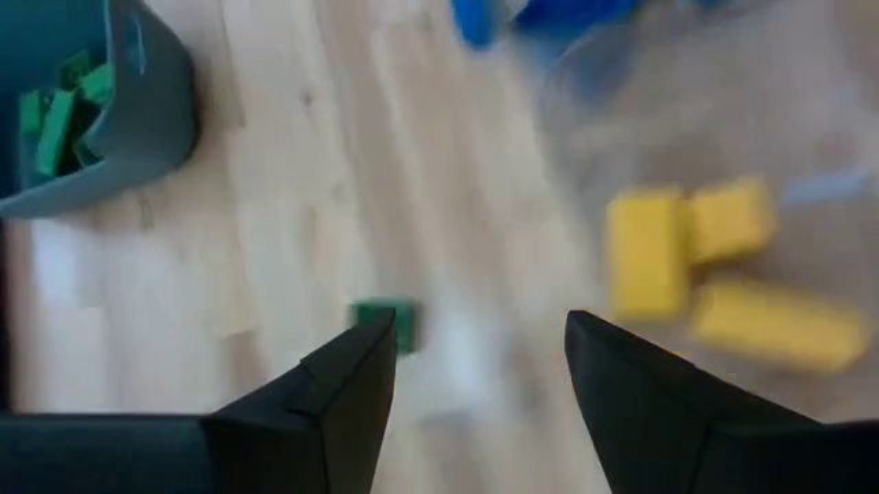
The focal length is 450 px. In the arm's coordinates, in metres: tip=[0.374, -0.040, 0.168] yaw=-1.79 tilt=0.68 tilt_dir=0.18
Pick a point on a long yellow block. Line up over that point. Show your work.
Long yellow block: pixel (646, 225)
Going straight down, the gripper lands at: (546, 353)
Gap right in the picture ≈ 0.057 m
Gap up in the picture ≈ 0.060 m
Picture right, in the arm's axes = (cos(yaw), sin(yaw)) = (cos(-1.79), sin(-1.79)) = (-0.217, -0.976)
Picture up, in the arm's axes = (-sin(yaw), cos(yaw)) = (0.976, -0.217)
Move = gap right × picture right + gap up × picture up = 0.057 × (-0.217, -0.976) + 0.060 × (0.976, -0.217) = (0.046, -0.069) m
Goal = tip + move = (0.374, -0.040) + (0.046, -0.069) = (0.420, -0.109) m
Length of the move = √(0.046² + (-0.069)²) = 0.083 m
Lined up before the move (within 0.02 m)? 0.083 ≥ 0.02, so no
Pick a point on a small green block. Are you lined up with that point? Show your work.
Small green block: pixel (50, 148)
Going straight down, the gripper lands at: (546, 353)
Gap right in the picture ≈ -0.345 m
Gap up in the picture ≈ 0.151 m
Picture right, in the arm's axes = (cos(yaw), sin(yaw)) = (cos(-1.79), sin(-1.79)) = (-0.217, -0.976)
Picture up, in the arm's axes = (-sin(yaw), cos(yaw)) = (0.976, -0.217)
Move = gap right × picture right + gap up × picture up = -0.345 × (-0.217, -0.976) + 0.151 × (0.976, -0.217) = (0.222, 0.304) m
Goal = tip + move = (0.374, -0.040) + (0.222, 0.304) = (0.596, 0.264) m
Length of the move = √(0.222² + 0.304²) = 0.376 m
Lined up (within 0.02 m)? 0.376 ≥ 0.02, so no
